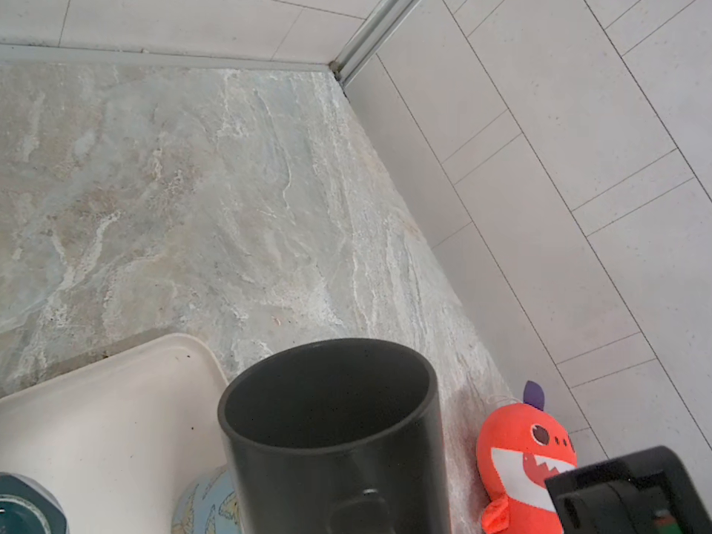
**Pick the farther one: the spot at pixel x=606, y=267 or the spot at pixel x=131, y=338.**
The spot at pixel x=606, y=267

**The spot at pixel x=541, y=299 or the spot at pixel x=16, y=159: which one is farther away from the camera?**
The spot at pixel x=541, y=299

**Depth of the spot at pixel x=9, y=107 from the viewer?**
41 cm

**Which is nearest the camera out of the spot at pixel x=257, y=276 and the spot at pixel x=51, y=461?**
The spot at pixel x=51, y=461

